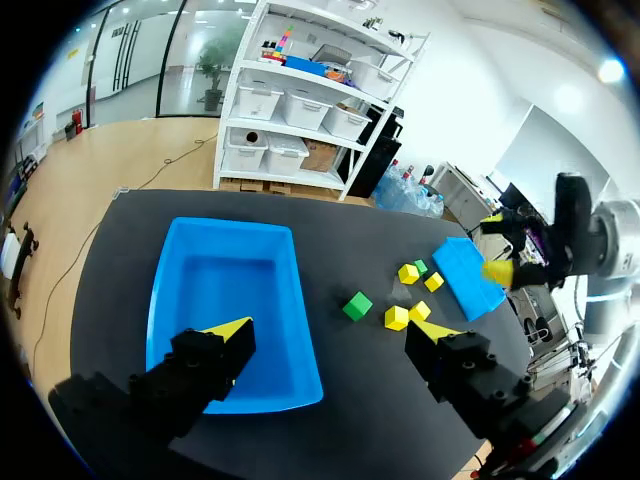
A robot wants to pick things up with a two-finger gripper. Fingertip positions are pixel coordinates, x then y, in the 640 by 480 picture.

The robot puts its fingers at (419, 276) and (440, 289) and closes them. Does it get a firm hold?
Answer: No

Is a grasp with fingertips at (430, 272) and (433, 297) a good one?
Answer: Yes

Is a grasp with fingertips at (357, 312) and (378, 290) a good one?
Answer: No

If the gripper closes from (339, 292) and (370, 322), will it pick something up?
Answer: Yes

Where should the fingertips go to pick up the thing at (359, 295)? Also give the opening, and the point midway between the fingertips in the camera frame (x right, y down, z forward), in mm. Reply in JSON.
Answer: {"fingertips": [[343, 297], [365, 319]], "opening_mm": 51, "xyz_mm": [40, 102, 324]}

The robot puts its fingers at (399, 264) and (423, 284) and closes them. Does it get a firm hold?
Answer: Yes

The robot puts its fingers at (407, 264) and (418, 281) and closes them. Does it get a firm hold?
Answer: Yes

